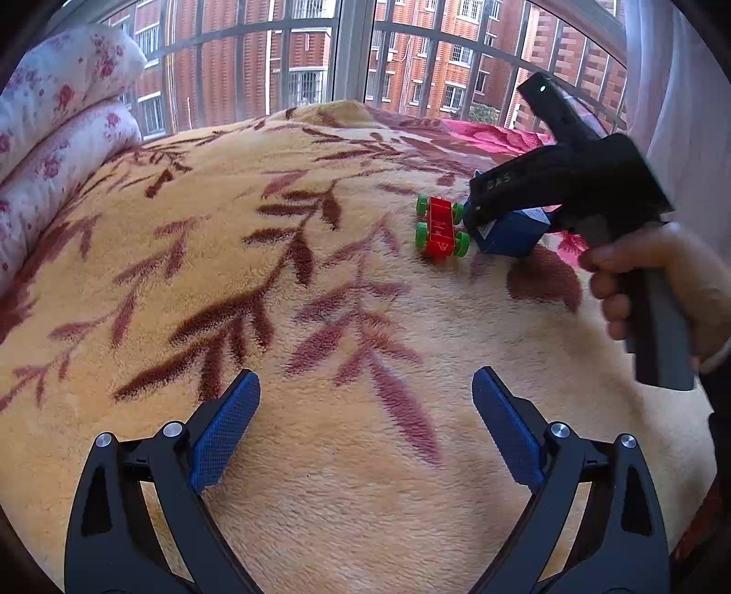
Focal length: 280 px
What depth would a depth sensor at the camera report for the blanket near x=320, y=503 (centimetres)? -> roughly 8.3 centimeters
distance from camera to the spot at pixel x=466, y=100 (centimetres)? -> roughly 53.4 centimeters
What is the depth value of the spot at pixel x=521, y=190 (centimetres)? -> roughly 14.8 centimeters
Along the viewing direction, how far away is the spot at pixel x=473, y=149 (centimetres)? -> roughly 40.7 centimeters
